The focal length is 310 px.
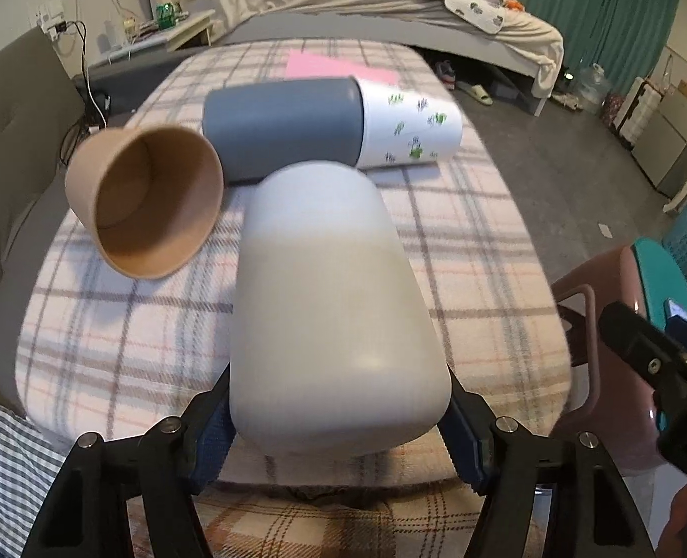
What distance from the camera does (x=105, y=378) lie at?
0.433 feet

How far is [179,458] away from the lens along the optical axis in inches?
2.39

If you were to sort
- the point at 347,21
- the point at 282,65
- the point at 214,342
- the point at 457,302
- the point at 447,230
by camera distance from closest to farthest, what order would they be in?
1. the point at 214,342
2. the point at 457,302
3. the point at 447,230
4. the point at 282,65
5. the point at 347,21

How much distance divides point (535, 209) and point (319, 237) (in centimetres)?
116.0

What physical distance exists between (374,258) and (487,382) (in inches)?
4.17

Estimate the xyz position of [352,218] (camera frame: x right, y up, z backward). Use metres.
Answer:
(0.003, 0.021, -0.104)

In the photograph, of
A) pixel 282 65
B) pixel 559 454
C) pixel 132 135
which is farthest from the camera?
pixel 282 65

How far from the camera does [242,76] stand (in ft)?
1.06

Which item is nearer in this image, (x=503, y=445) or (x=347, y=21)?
(x=503, y=445)

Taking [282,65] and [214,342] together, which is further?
[282,65]

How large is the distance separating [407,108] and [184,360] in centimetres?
20.6

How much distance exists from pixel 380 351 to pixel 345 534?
4.17 inches

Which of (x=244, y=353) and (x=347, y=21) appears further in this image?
(x=347, y=21)

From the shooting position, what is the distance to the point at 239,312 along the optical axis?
93mm

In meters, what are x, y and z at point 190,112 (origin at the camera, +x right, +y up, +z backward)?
(-0.168, 0.185, -0.273)

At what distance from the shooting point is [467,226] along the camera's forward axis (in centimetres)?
20.2

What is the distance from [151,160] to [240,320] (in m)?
0.18

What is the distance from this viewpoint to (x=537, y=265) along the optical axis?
0.621 ft

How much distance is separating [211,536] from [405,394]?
0.13m

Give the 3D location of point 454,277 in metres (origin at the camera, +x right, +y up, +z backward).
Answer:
(0.068, 0.001, -0.180)

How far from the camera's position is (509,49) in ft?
3.50

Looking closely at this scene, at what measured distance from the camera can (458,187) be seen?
22.3 cm

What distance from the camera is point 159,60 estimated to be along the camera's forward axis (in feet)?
1.89
